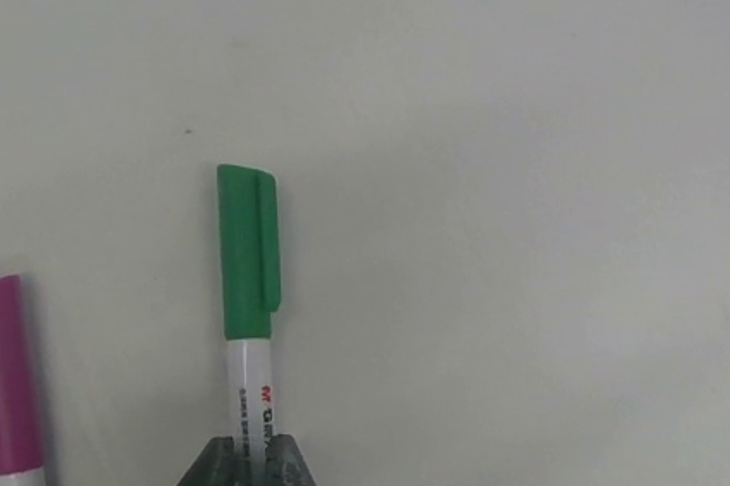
To crop this photo so the purple-capped pen at column 0, row 390 is cut out but the green cap at column 248, row 254 stays in, which side should be trimmed: left or right?
A) left
B) right
A) left
Which side of the frame, left or right, is free of the green cap at column 248, row 254?
A) left
B) right
B) right
Which is horizontally closer to the image's right edge, the green pen at column 245, row 417 or the purple-capped pen at column 0, row 390?
A) the purple-capped pen
B) the green pen
B) the green pen
